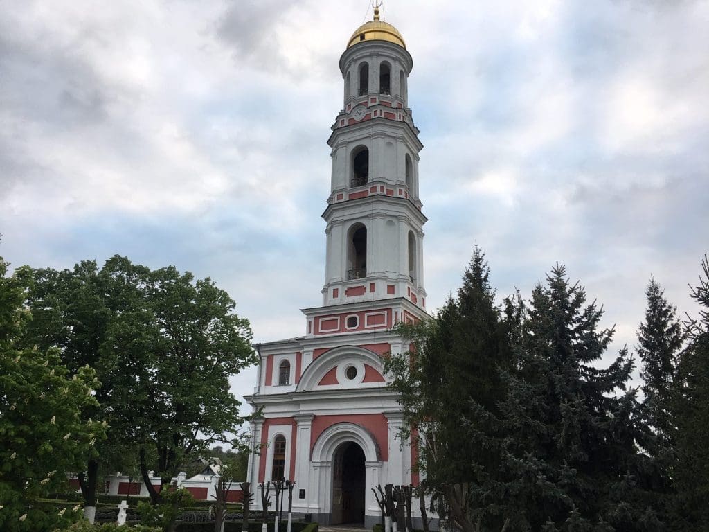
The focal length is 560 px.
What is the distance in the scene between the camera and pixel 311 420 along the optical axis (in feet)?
86.0

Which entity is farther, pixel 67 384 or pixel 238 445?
pixel 238 445

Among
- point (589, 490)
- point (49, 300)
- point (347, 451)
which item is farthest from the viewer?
point (347, 451)

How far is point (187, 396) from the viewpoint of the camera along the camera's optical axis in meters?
19.7

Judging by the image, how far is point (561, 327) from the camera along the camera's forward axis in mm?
14000

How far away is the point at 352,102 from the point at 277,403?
55.4ft

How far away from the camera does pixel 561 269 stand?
48.3 feet

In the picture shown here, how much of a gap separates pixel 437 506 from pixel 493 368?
420cm

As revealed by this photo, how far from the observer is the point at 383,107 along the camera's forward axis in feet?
100

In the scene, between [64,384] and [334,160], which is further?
[334,160]

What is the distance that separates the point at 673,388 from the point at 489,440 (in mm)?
4407

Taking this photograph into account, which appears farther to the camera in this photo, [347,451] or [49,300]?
[347,451]

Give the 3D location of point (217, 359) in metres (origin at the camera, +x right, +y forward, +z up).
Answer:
(-5.32, 21.62, -3.63)

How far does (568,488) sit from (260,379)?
19223 millimetres

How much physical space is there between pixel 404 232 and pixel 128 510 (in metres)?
19.5

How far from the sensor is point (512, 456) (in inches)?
493

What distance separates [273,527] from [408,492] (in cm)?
668

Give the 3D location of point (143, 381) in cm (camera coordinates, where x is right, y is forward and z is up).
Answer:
(-741, 1966, -405)

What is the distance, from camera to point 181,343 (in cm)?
2117

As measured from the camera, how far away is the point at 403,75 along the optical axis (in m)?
32.5

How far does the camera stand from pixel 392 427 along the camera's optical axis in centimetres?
2450

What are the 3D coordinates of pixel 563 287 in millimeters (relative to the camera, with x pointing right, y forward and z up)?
(5383, 14414, -545)

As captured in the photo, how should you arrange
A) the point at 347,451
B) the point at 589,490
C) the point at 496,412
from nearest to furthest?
the point at 589,490 → the point at 496,412 → the point at 347,451
